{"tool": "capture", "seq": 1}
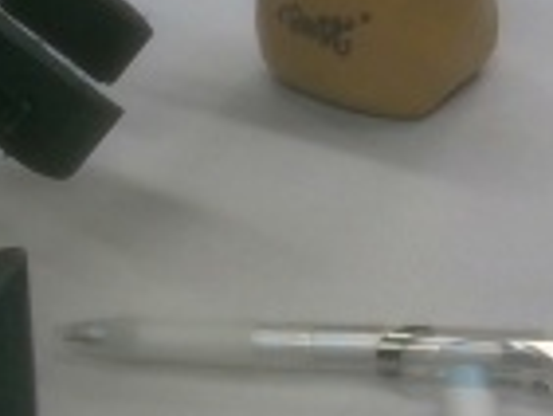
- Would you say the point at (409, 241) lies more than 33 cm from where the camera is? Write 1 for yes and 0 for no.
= 0
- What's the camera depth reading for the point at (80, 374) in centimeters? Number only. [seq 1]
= 21.6
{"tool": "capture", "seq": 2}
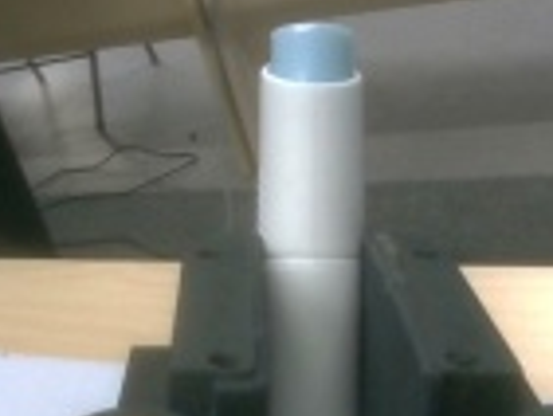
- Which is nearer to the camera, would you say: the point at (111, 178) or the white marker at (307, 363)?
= white marker at (307, 363)
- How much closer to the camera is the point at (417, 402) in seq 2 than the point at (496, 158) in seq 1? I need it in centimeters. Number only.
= 20.4
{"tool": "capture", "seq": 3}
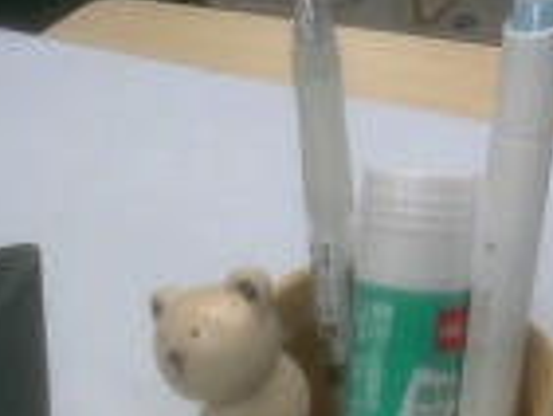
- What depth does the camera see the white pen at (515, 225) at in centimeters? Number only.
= 17.7
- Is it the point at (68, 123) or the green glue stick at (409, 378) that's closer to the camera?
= green glue stick at (409, 378)
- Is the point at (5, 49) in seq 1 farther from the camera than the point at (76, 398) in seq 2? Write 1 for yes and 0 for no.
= 0
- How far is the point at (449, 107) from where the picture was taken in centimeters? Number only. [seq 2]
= 197.7
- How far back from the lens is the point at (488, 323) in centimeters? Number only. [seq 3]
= 18.1
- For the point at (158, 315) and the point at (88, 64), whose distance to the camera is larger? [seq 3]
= point at (88, 64)
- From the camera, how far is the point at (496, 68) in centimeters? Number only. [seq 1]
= 32.1
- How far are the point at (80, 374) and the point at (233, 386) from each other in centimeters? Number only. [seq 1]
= 4.0
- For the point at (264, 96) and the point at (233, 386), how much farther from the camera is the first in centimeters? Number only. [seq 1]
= 11.3
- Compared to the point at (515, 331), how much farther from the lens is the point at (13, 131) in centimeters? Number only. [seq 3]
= 28.0
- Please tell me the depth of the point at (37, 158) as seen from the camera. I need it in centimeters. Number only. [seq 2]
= 222.1
